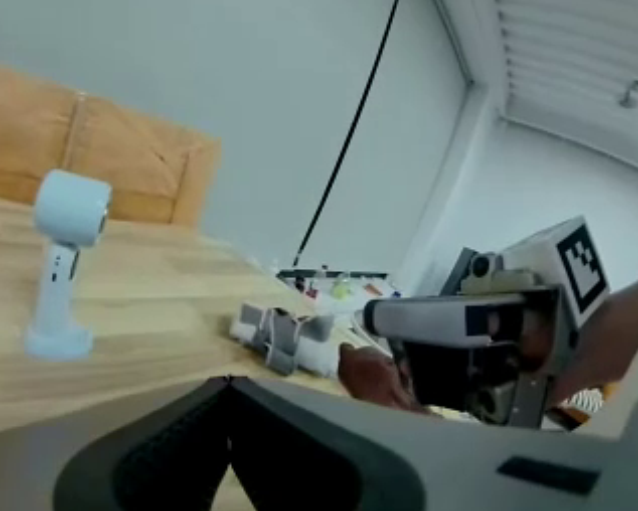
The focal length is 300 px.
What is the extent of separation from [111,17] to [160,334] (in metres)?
0.870

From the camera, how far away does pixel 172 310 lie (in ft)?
1.314

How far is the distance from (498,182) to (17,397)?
428.7 centimetres

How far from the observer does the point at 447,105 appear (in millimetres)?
2621

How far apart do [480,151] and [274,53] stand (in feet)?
9.974

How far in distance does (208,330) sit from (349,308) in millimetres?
1570

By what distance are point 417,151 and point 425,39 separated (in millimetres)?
856

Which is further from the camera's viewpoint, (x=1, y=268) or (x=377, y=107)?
(x=377, y=107)

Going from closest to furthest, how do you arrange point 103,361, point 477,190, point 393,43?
1. point 103,361
2. point 393,43
3. point 477,190

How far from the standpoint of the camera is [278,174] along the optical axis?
4.387ft

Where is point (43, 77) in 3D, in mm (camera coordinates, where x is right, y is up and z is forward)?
(-679, 471, 489)

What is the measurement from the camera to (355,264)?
2399mm

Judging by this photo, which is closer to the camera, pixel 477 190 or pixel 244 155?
pixel 244 155

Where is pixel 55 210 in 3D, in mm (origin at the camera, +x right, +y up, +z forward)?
(-199, 33, 173)

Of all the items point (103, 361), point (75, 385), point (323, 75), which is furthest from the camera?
point (323, 75)

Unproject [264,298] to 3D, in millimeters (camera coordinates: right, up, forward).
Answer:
(-106, -88, 606)

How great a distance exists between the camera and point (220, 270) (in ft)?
2.078

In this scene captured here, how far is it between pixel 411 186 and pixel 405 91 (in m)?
0.874

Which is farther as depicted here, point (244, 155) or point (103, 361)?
point (244, 155)

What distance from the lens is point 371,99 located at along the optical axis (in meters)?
1.662

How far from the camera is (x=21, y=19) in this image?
0.376 meters

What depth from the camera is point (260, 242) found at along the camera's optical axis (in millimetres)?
1440

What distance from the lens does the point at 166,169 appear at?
2.287 feet
